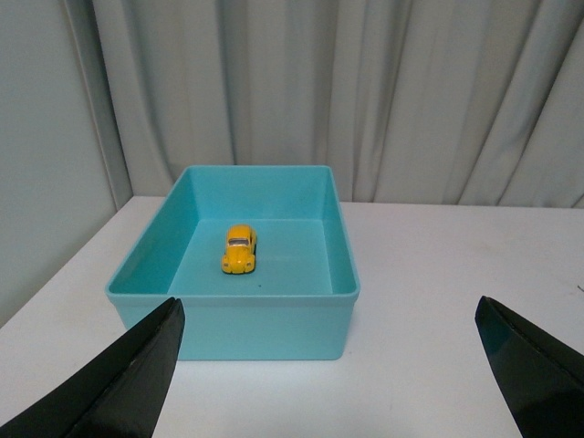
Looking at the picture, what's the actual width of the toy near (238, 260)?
4.2 cm
